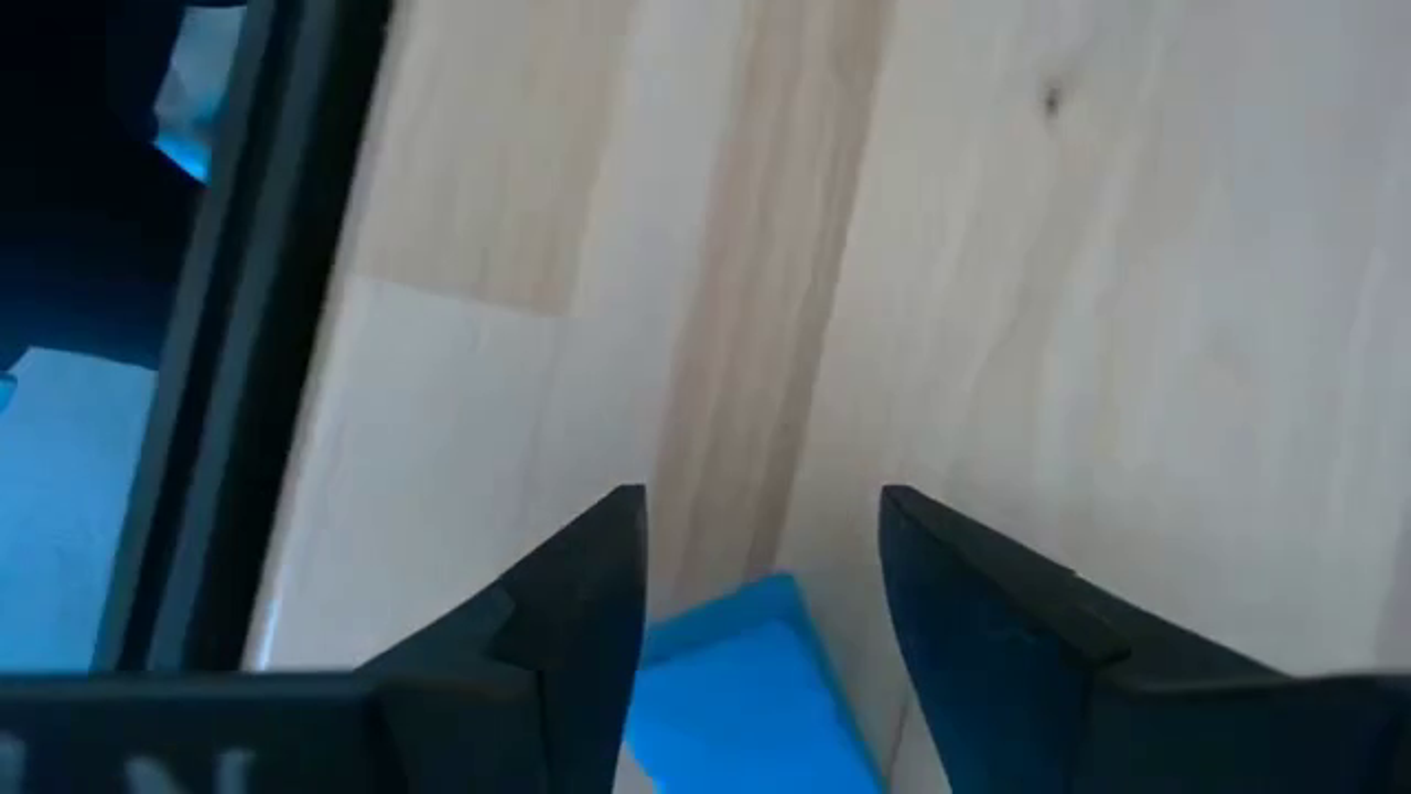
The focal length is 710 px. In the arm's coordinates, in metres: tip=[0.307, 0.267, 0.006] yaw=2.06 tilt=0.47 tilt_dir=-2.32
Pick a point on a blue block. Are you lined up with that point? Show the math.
Blue block: pixel (737, 676)
Where the gripper would land: (774, 511)
Gap right in the image ≈ -0.005 m
Gap up in the image ≈ -0.021 m
Image right, in the arm's axes = (cos(yaw), sin(yaw)) = (cos(2.06), sin(2.06)) = (-0.470, 0.883)
Image up, in the arm's axes = (-sin(yaw), cos(yaw)) = (-0.883, -0.470)
Move = gap right × image right + gap up × image up = -0.005 × (-0.470, 0.883) + (-0.021) × (-0.883, -0.470) = (0.021, 0.005) m
Target = tip + move = (0.307, 0.267) + (0.021, 0.005) = (0.328, 0.272) m
Length of the move = √(0.021² + 0.005²) = 0.022 m
Lined up (within 0.02 m)? 0.022 ≥ 0.02, so no
